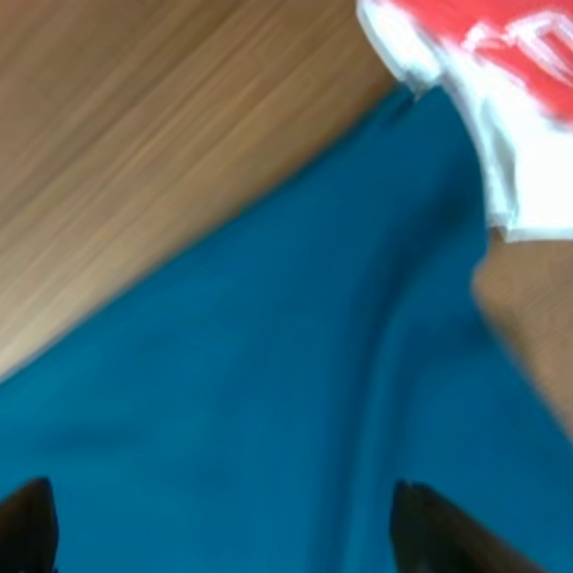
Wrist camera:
| the blue fabric located at [292, 375] forward offset from the gripper tips along the gripper's pointing direction | 7.3 in |
| the blue fabric located at [292, 375] lateral position vs fingertips | right 1.2 in |
